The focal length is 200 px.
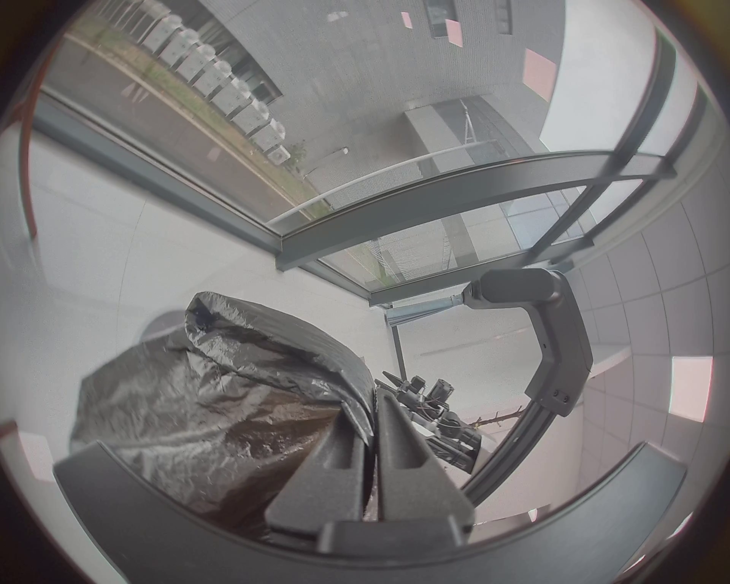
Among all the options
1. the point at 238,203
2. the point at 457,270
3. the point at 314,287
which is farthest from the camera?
the point at 457,270

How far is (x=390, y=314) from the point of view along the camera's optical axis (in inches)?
114.35

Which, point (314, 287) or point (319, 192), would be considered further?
point (314, 287)

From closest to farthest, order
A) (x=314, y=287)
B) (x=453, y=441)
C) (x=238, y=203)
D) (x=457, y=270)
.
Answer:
(x=453, y=441) < (x=238, y=203) < (x=314, y=287) < (x=457, y=270)

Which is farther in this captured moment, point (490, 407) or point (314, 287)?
point (490, 407)

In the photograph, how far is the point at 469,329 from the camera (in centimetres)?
273.5

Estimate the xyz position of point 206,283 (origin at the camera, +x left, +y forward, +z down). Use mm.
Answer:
(541, 565, -34)

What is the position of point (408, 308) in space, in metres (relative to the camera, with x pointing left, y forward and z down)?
(-0.636, 2.837, 0.226)

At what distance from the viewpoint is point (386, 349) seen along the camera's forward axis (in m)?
2.550

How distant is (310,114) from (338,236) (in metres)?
0.502

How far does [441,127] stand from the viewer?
512mm

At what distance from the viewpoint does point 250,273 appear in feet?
2.542

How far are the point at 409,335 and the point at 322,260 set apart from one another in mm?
2175

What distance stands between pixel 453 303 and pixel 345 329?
180.8 centimetres

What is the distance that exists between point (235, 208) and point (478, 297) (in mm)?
875

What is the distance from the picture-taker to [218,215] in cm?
60.2

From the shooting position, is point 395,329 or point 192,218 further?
point 395,329

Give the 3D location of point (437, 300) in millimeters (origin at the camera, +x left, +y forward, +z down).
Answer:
(-1040, 2735, 114)

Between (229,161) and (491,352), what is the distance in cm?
338.0

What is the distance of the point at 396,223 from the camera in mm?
778

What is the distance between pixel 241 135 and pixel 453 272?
209.8 cm

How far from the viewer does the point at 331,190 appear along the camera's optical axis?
28.47 inches

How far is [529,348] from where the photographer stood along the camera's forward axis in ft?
7.731
